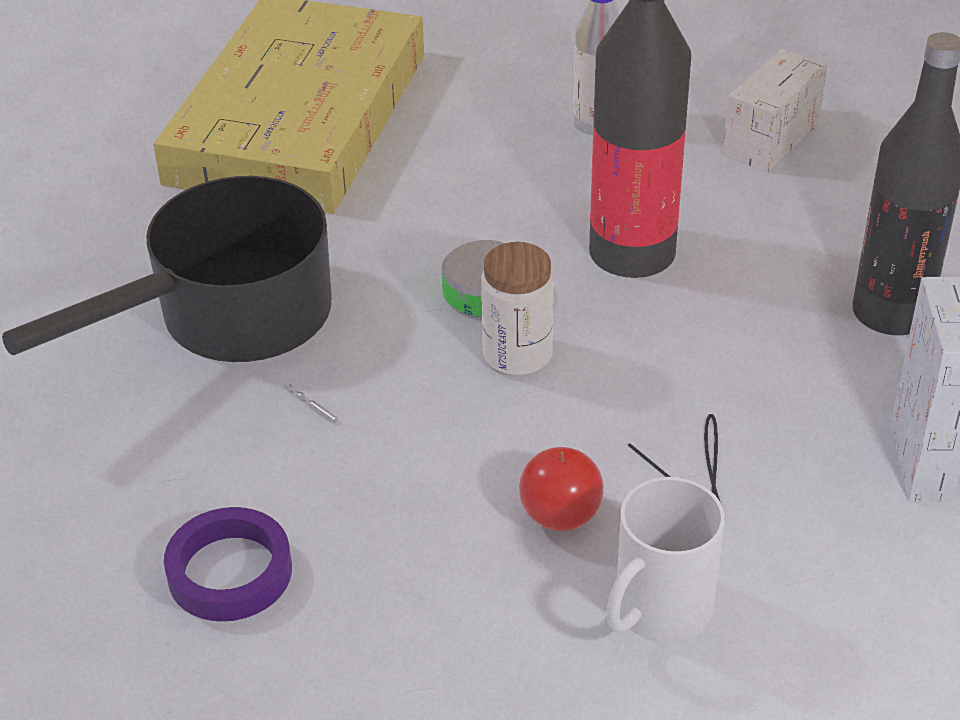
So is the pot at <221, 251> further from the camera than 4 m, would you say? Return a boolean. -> false
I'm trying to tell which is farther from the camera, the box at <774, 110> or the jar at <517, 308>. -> The box lies farther out.
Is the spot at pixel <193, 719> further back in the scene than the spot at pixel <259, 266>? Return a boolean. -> false
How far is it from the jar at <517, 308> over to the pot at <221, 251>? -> About 0.4 m, straight-line.
